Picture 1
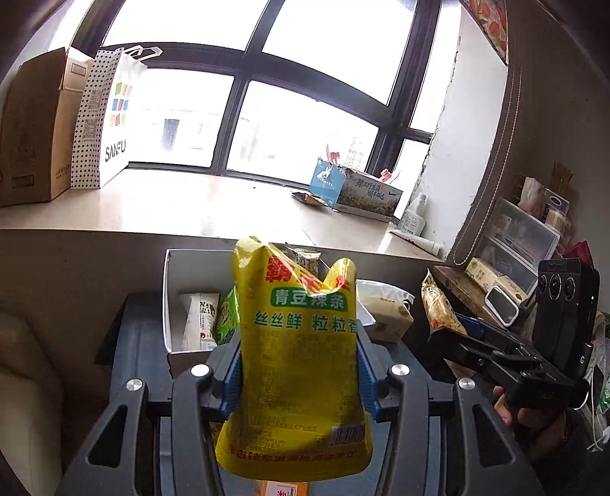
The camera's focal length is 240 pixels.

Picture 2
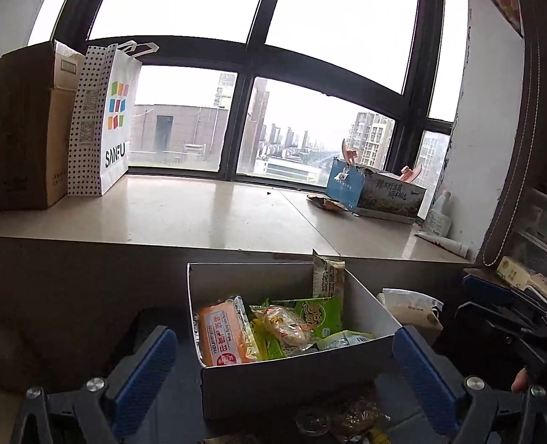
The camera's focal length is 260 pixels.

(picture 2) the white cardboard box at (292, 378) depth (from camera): 10.5 inches
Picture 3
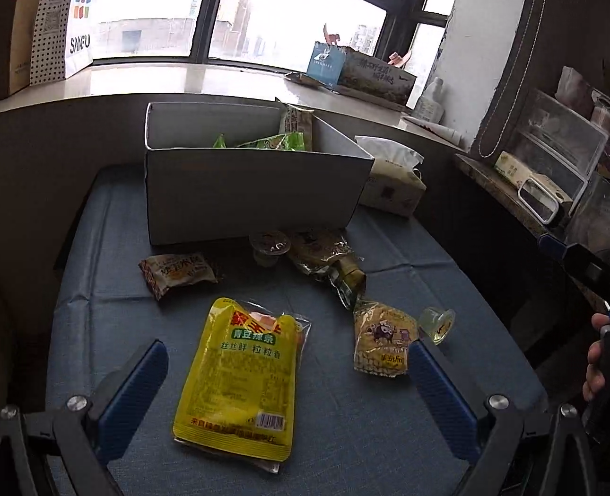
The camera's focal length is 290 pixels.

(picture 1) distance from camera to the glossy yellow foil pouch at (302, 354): 3.6 inches
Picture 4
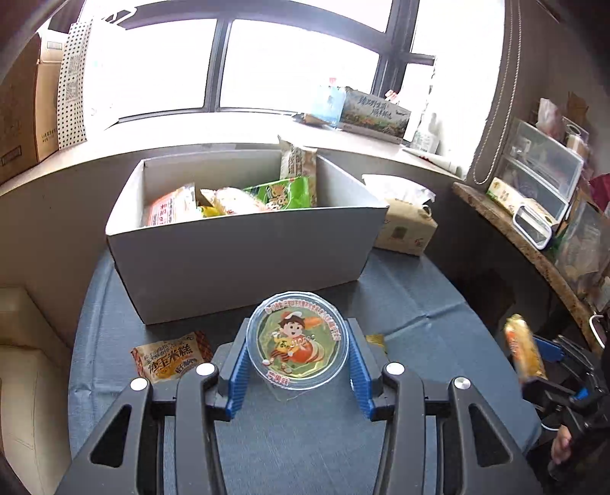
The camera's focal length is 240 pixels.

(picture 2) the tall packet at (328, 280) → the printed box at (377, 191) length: 20.4 inches
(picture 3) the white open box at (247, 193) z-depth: 12.7 inches
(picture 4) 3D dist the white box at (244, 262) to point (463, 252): 40.0 inches
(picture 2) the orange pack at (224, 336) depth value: 12.7 inches
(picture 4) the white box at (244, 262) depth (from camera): 8.5 inches
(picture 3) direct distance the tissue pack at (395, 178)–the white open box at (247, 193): 11.3 inches
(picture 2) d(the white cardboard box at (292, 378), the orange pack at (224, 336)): 4.3 inches
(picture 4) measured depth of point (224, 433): 6.0 inches
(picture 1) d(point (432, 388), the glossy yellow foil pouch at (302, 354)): 2.2 inches
